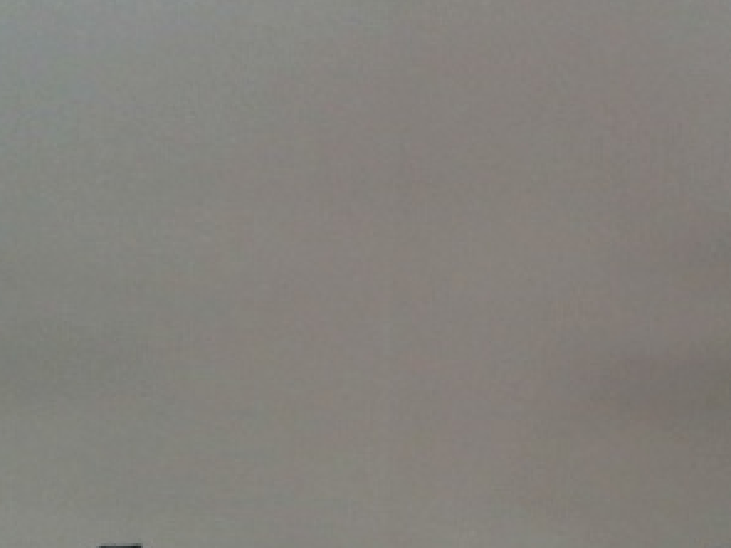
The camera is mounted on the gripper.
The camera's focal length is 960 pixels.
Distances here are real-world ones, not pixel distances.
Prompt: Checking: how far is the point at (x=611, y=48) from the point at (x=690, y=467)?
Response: It comes to 276 millimetres.

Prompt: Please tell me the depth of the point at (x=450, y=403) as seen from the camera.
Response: 619 millimetres or so.

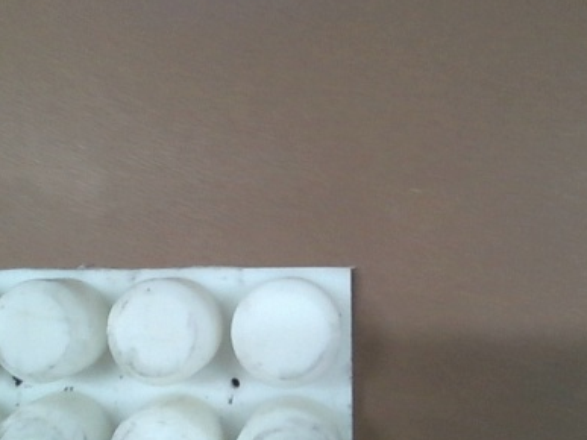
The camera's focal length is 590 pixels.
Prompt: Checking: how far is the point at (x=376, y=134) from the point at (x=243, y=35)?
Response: It comes to 46 millimetres.

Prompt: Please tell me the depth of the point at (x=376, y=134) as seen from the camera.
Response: 163 millimetres or so.

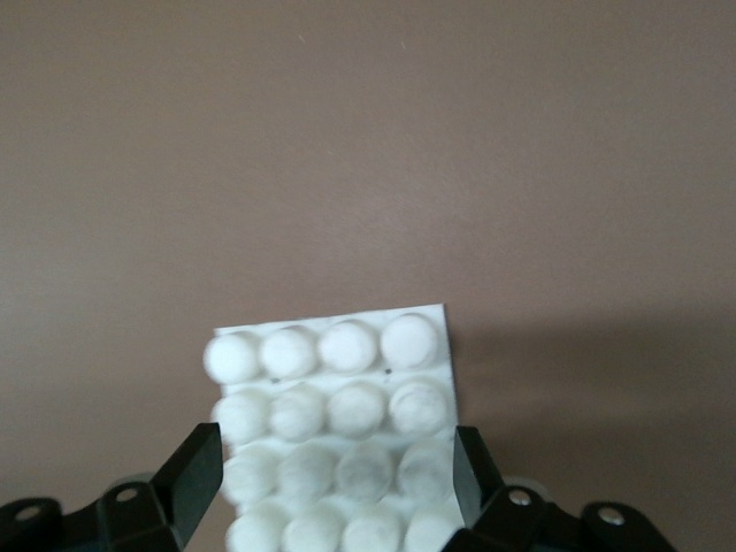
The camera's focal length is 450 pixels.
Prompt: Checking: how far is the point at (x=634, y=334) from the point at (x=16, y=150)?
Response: It comes to 403 millimetres.

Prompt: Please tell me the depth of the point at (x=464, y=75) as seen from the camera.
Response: 231 millimetres or so.

